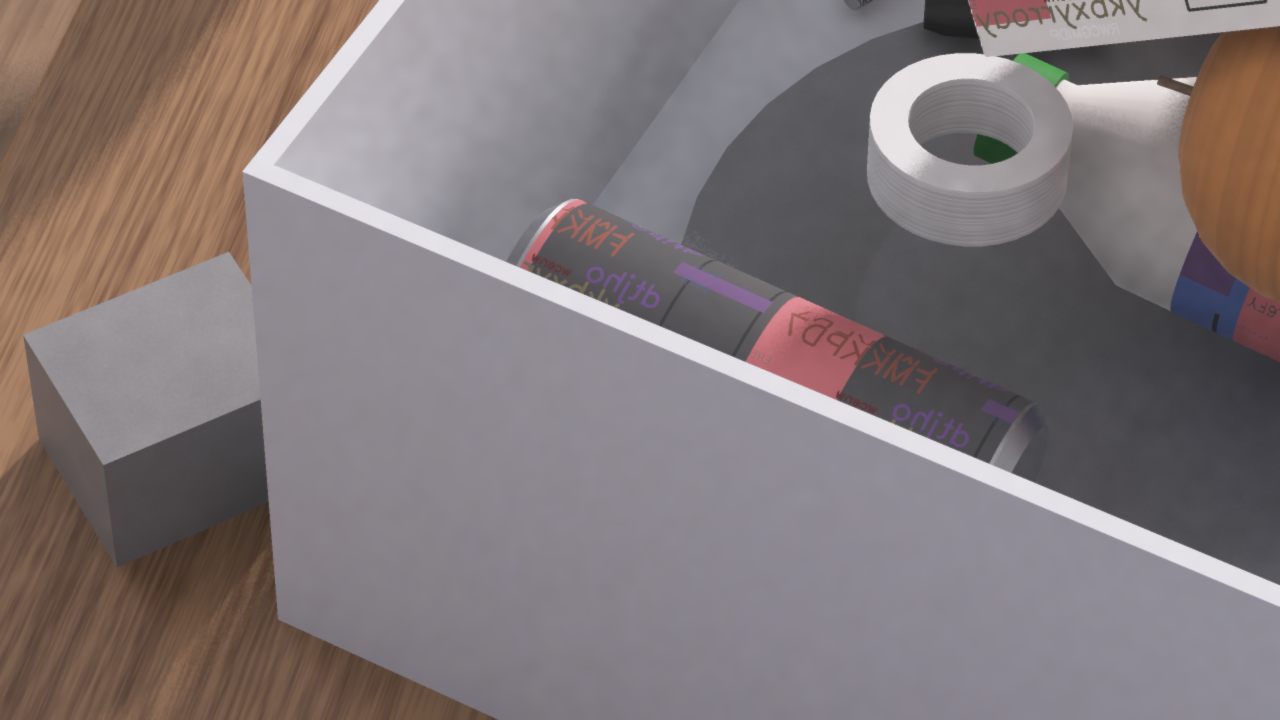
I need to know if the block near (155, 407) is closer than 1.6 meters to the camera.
Yes
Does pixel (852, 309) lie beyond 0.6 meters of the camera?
Yes
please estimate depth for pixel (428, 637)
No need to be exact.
0.98 meters
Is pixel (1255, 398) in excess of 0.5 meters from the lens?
Yes
